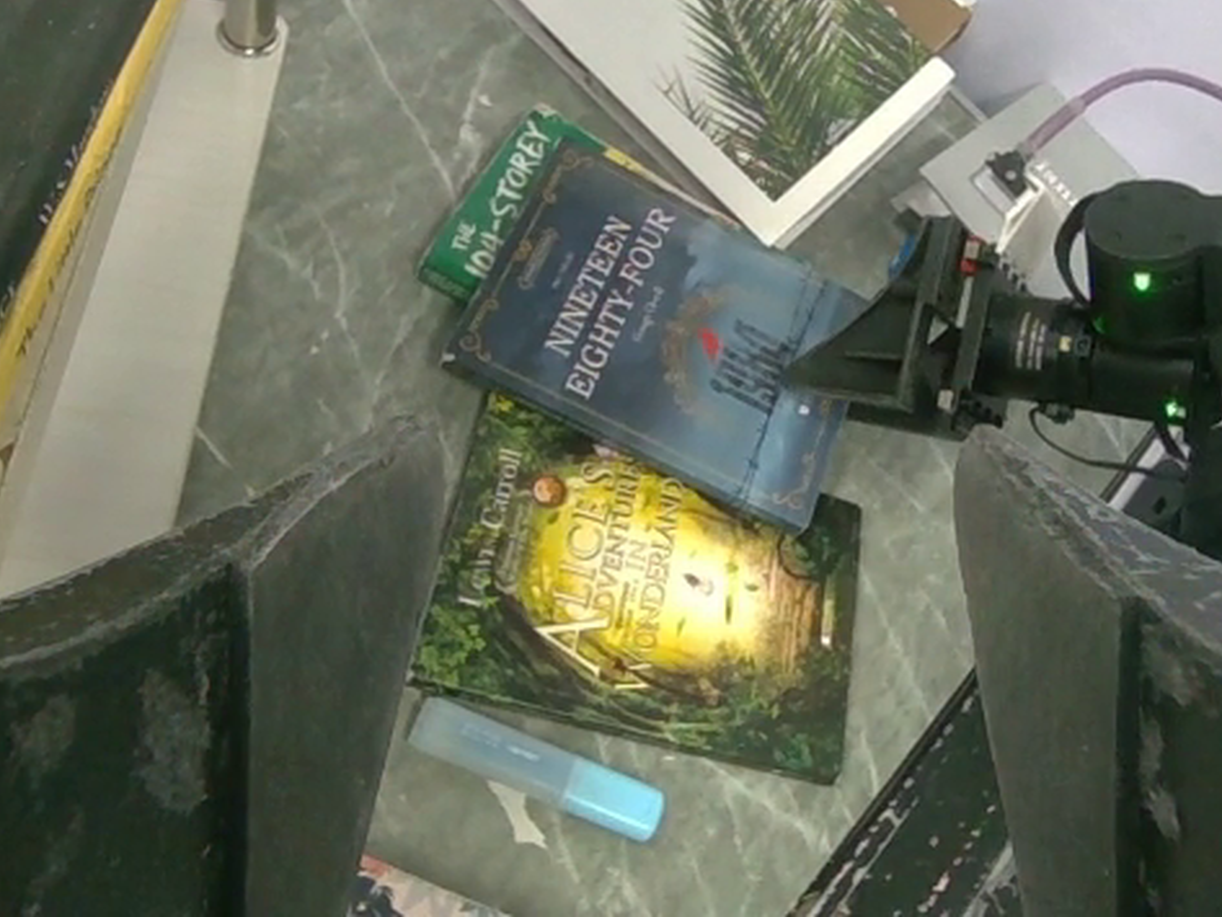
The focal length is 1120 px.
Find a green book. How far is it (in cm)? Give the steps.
Pixel: (642, 618)
Opposite edges: (622, 733), (683, 485)
Size in pixels = √((683 − 622)² + (733 − 485)²) = 255 px
Real size ≈ 13.0 cm
Distance from the camera = focal length × real size ÷ size in pixels = 1120 × 13.0 ÷ 255 = 57.1 cm
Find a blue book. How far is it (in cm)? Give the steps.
Pixel: (642, 321)
Opposite edges: (501, 248), (842, 416)
Size in pixels = √((842 − 501)² + (416 − 248)²) = 380 px
Real size ≈ 20.9 cm
Distance from the camera = focal length × real size ÷ size in pixels = 1120 × 20.9 ÷ 380 = 61.6 cm
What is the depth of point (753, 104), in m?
0.707
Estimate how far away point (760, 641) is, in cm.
57.0
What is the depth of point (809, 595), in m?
0.595
